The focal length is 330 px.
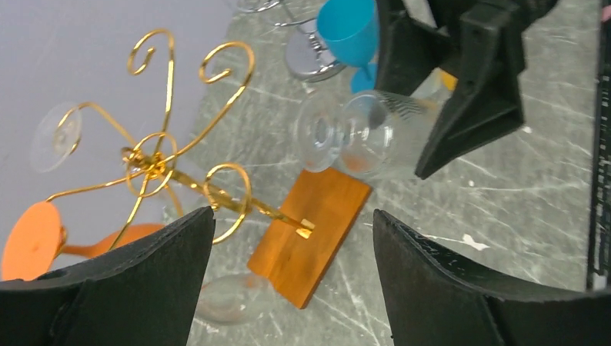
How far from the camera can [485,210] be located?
45.0 cm

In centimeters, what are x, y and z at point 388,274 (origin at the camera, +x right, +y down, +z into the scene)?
(3.0, 3.7, 11.9)

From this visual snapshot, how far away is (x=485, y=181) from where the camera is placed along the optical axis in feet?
1.515

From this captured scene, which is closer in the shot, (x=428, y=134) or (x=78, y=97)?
(x=428, y=134)

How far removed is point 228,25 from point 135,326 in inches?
33.10

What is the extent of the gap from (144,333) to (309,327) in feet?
1.490

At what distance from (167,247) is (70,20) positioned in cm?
58.7

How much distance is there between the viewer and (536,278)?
1.321 ft

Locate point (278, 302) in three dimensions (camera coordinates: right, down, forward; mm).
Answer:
(-42, 207, 527)

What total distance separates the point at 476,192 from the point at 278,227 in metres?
0.304

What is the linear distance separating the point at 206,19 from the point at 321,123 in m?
0.657

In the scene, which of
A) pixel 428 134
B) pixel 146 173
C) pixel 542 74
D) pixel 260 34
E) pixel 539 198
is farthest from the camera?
pixel 260 34

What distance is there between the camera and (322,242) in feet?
1.675

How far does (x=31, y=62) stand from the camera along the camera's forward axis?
47.7 cm

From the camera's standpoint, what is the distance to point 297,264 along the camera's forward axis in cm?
51.5

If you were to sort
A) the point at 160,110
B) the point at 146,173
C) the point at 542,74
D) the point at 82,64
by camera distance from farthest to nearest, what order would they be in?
the point at 160,110, the point at 82,64, the point at 542,74, the point at 146,173

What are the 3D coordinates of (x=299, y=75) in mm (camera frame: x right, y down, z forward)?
(-11, -189, 647)

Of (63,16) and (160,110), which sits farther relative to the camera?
(160,110)

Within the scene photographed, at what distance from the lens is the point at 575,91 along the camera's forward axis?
1.481 feet

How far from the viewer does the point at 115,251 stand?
0.299ft

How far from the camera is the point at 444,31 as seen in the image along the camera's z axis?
0.805 feet

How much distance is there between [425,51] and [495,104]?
8.0 centimetres

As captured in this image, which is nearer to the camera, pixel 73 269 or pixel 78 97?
pixel 73 269
